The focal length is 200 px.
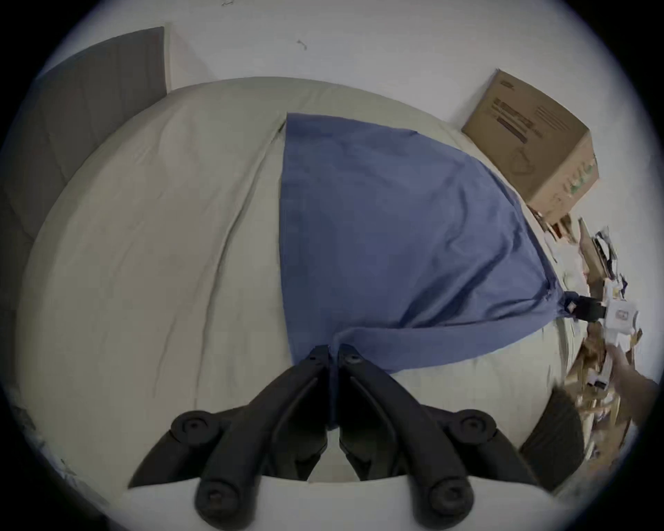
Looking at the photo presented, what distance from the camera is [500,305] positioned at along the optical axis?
192mm

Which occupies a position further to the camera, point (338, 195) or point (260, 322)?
point (338, 195)

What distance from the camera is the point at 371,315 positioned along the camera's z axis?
6.11 inches

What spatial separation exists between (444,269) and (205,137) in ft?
1.242

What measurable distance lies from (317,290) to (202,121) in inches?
14.88

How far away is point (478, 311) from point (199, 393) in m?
0.271

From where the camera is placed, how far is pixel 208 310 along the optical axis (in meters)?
0.122

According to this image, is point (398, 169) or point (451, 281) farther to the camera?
point (398, 169)

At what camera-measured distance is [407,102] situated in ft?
2.304

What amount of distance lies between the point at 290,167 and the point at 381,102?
603 mm

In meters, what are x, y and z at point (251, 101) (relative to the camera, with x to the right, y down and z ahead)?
(-0.183, -0.375, 0.319)

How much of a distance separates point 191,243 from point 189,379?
110mm

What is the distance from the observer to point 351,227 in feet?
0.620

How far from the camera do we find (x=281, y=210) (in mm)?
179

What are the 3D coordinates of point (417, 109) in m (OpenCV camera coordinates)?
(0.394, -0.727, 0.665)

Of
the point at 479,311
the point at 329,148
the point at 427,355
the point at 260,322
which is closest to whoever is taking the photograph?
the point at 260,322

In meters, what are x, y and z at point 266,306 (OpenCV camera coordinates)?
(-0.048, 0.029, 0.136)

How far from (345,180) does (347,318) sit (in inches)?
6.32

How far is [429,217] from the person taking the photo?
0.226 metres

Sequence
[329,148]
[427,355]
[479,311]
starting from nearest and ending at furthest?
[427,355]
[479,311]
[329,148]

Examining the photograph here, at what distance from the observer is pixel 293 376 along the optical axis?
0.247ft

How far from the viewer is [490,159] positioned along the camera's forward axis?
66.5cm

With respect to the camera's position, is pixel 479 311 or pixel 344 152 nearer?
pixel 479 311
